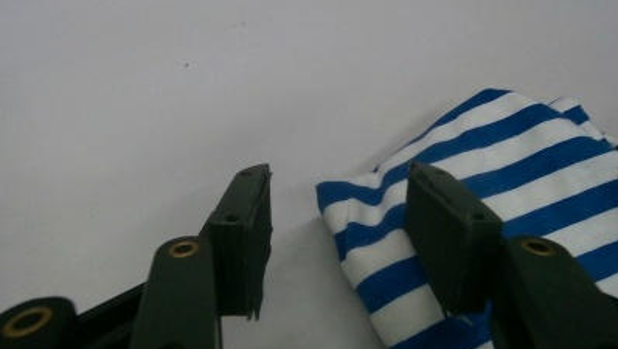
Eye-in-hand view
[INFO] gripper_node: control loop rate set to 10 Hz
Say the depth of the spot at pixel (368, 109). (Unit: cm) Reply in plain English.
The spot at pixel (368, 109) lies at roughly 17 centimetres from the camera.

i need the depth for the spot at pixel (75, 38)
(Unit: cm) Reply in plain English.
The distance from the camera to the spot at pixel (75, 38) is 19 centimetres.

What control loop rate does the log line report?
10 Hz

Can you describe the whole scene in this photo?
A dark two-fingered gripper reaches in from the bottom of the view over a plain, pale surface. On the right lies a piece of blue and white striped fabric, partly hidden behind one of the gripper's fingers. The rest of the surface is mostly bare, apart from a couple of tiny dark specks.

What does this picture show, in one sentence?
It shows an open robotic gripper with dark fingers beside a blue and white striped cloth on a pale surface.

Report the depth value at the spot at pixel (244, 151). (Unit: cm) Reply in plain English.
The picture puts the spot at pixel (244, 151) at a depth of 15 centimetres.

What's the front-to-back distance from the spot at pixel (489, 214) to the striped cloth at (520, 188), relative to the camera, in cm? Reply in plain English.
The distance from the camera to the striped cloth at (520, 188) minus the distance to the spot at pixel (489, 214) comes out to 5 centimetres.

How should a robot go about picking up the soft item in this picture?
Pinch a raised fold or edge gently between the fingers and lift it slowly.

